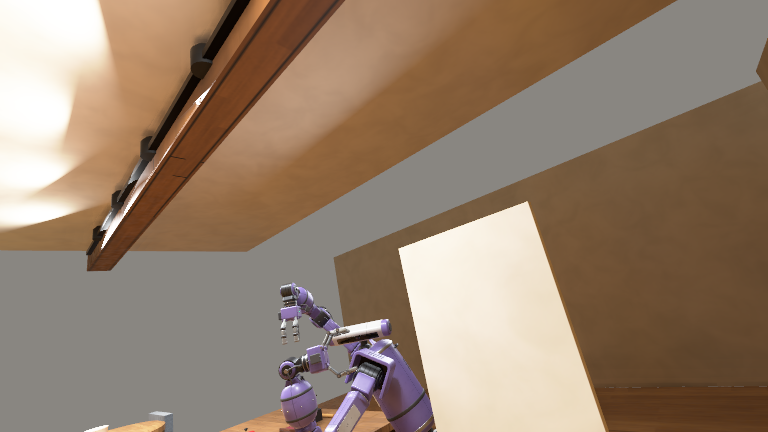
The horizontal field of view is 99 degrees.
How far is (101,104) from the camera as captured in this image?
7.243 feet

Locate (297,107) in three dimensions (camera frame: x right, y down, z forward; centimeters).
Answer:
(-68.5, -86.0, 262.5)

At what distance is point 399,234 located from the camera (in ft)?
23.77

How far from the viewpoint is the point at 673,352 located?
4.10 m

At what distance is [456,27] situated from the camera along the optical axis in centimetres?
216.9

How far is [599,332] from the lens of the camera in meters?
4.63

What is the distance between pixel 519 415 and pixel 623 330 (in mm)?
4399

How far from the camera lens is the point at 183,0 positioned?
166.7cm

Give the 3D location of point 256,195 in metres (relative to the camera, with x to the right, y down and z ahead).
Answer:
(-1.559, -0.251, 4.051)

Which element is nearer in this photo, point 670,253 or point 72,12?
point 72,12

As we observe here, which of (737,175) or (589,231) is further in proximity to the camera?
(589,231)

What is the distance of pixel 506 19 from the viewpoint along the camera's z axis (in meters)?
2.19

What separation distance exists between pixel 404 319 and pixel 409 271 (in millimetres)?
5795

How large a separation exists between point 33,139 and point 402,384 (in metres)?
3.06

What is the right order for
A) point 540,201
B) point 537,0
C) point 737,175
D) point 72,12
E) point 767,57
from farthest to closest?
point 540,201 > point 737,175 > point 767,57 > point 537,0 > point 72,12

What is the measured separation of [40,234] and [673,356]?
7.79 m

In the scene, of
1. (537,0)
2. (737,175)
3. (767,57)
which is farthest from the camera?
(737,175)

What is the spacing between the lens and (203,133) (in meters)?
2.19

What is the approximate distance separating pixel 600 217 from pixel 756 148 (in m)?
1.69

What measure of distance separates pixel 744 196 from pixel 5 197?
764.1 centimetres

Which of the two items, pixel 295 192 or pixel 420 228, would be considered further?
pixel 420 228

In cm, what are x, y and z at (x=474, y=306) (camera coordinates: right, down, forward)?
(34.7, 34.7, 127.2)

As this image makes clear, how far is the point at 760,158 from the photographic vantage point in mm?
3742
